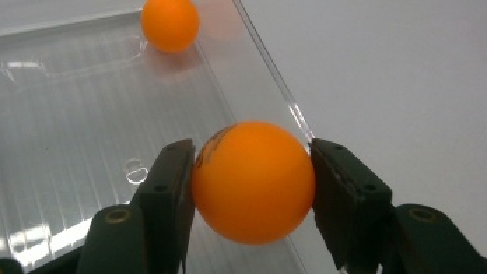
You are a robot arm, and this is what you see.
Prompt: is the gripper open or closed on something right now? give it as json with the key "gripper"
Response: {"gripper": "closed"}

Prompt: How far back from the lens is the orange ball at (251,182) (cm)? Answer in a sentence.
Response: The camera depth at the orange ball at (251,182) is 8.2 cm.

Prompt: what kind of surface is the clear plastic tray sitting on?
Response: it's on a plain, pale grey surface.

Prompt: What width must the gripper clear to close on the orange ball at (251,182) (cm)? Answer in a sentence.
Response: The orange ball at (251,182) measures 3.5 cm across.

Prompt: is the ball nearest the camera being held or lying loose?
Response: it's being held between the two black fingers.

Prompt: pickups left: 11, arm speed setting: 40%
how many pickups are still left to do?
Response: there are 11 pickups left.

